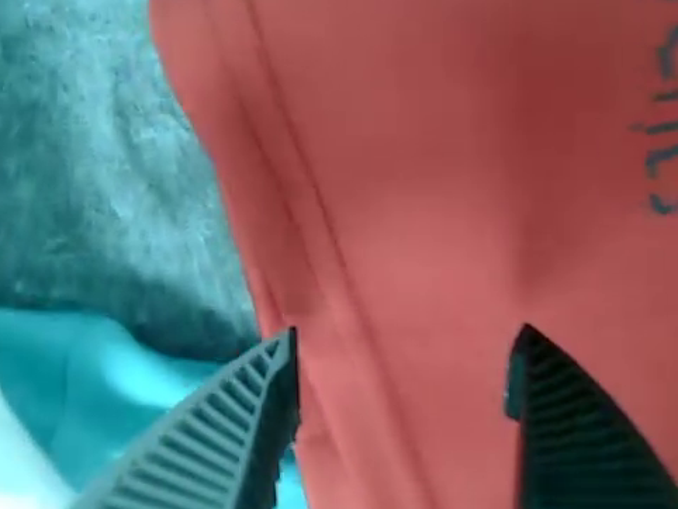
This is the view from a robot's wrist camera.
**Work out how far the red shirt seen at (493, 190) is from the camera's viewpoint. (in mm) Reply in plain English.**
The scene depth at the red shirt seen at (493, 190) is 122 millimetres.

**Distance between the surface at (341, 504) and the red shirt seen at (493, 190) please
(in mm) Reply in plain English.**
Measured point to point, the surface at (341, 504) and the red shirt seen at (493, 190) are 81 millimetres apart.

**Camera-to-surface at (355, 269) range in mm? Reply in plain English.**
From the viewpoint of this photo, the surface at (355, 269) is 126 millimetres away.

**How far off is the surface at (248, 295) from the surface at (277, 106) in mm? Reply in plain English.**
The surface at (277, 106) and the surface at (248, 295) are 45 millimetres apart.

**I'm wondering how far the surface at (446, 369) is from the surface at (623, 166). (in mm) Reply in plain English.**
The surface at (623, 166) and the surface at (446, 369) are 55 millimetres apart.

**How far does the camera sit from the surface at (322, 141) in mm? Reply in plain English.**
From the viewpoint of this photo, the surface at (322, 141) is 119 millimetres away.

